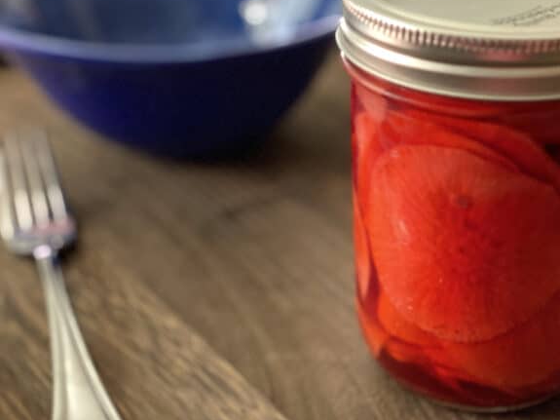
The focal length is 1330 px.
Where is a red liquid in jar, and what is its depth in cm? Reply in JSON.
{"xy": [485, 237], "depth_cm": 35.6}
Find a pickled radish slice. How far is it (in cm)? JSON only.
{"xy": [465, 241], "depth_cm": 35.8}
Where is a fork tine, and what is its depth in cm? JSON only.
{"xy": [18, 183], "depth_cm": 50.7}
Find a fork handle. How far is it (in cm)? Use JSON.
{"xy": [76, 384], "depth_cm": 40.2}
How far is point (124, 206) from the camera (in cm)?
49.9
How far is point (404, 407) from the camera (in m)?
0.395
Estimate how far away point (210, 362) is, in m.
0.414
